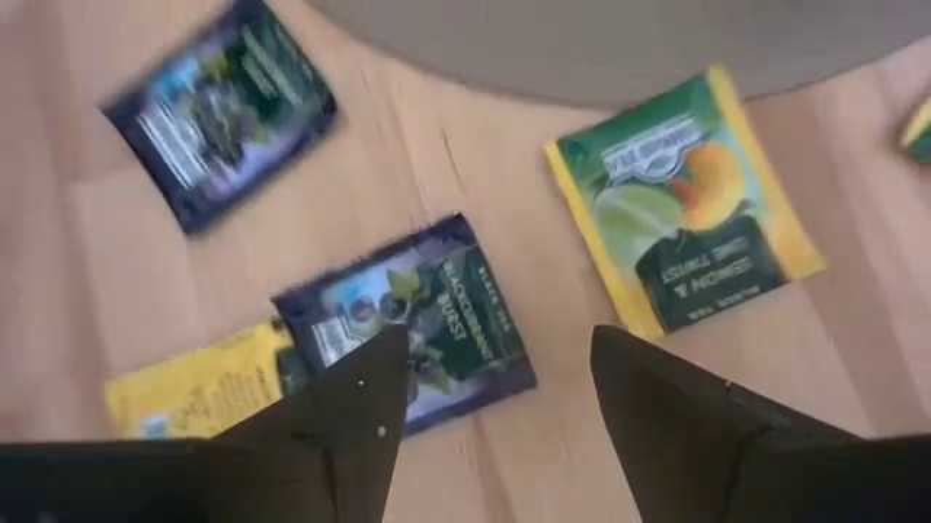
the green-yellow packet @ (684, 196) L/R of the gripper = right
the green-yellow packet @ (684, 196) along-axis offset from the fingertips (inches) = 2.4
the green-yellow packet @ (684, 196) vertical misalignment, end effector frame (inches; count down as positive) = -0.9
